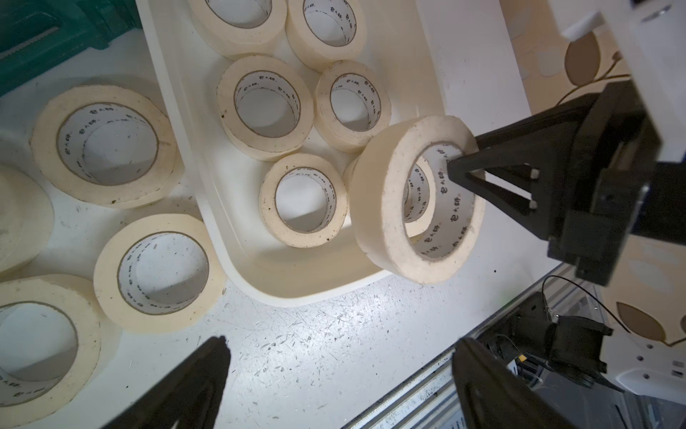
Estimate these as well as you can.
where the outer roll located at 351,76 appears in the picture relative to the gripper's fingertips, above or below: above
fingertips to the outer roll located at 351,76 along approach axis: 0.335 m
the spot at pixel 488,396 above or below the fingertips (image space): below
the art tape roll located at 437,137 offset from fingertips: 0.065 m right, then 0.057 m up, then 0.106 m forward
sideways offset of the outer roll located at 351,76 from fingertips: 0.014 m right
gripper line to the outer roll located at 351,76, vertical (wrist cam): 0.097 m up
